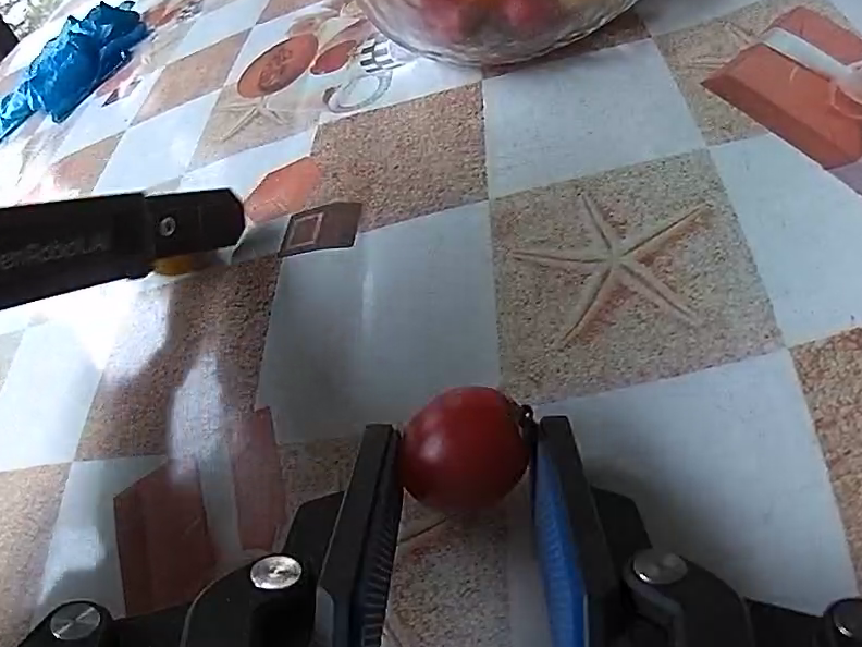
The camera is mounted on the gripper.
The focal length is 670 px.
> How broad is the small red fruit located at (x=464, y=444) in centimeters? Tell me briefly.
Just about 2.2 centimetres.
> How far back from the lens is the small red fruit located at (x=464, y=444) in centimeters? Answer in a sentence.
I'd say 10.8 centimetres.
